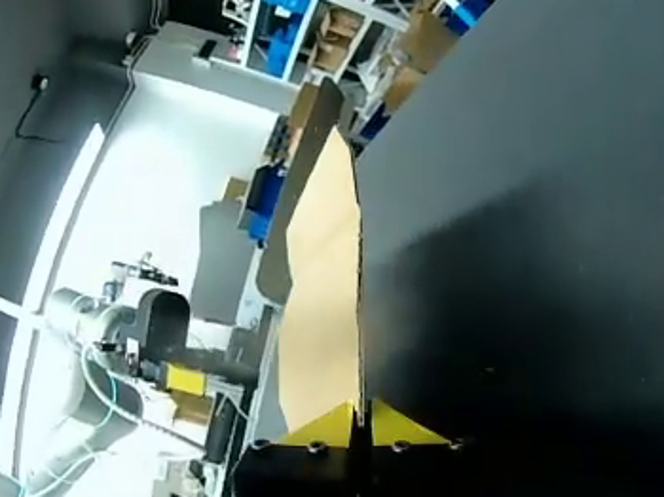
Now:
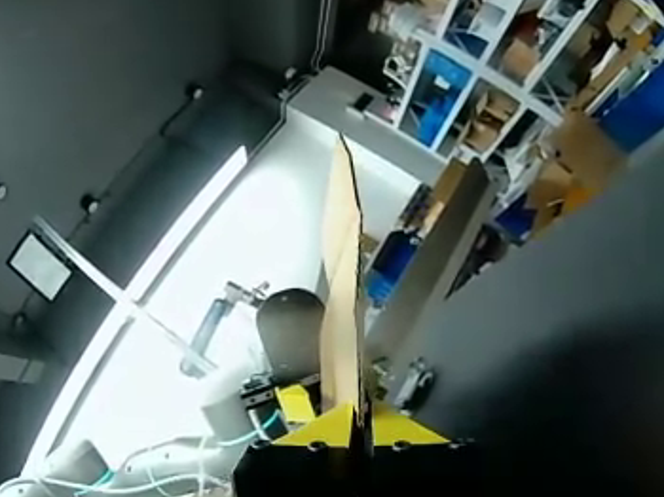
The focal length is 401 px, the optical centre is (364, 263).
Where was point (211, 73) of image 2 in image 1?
[53, 59]
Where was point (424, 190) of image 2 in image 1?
[282, 121]
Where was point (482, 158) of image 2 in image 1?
[335, 77]
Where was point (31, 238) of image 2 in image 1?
out of view
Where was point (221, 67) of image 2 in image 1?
[62, 50]
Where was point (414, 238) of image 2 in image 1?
[281, 169]
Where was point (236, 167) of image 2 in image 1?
[95, 146]
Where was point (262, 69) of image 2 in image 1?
[103, 42]
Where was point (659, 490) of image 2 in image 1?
[520, 333]
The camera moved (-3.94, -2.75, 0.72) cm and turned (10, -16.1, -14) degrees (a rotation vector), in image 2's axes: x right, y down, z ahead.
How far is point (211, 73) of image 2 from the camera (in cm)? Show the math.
Same point in image 1: (53, 59)
Lens distortion: too large to triangulate
Estimated depth ~ 358.2 cm
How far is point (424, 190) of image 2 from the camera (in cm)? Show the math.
Same point in image 1: (282, 121)
Lens distortion: too large to triangulate
Estimated depth ~ 368.0 cm
